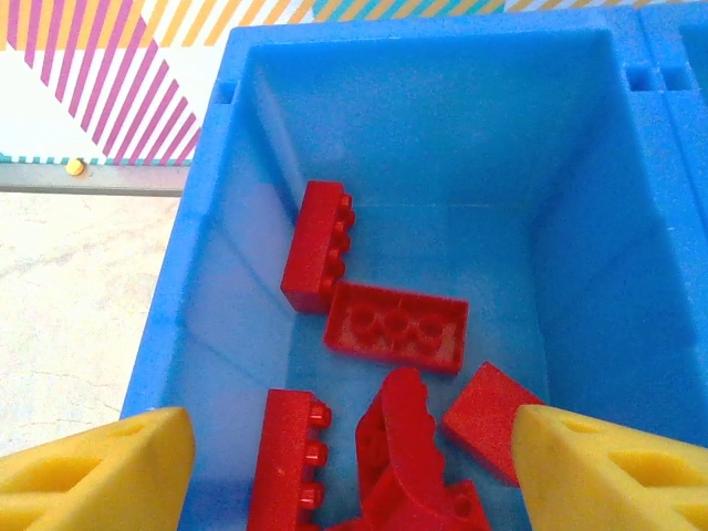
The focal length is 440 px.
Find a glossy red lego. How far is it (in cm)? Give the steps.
Position in the image: (478, 420)
Endpoints: (476, 457), (526, 391)
Size in pixels = √((526 - 476)² + (457 - 391)²) = 83 px
Actual size ≈ 3.3 cm
Distance from the camera = focal length × actual size / size in pixels = 440 × 3.3 / 83 = 17.5 cm
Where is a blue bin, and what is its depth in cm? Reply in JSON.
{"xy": [505, 152], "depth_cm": 19.8}
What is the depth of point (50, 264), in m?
0.271
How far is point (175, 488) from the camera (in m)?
0.084
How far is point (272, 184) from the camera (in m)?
0.196
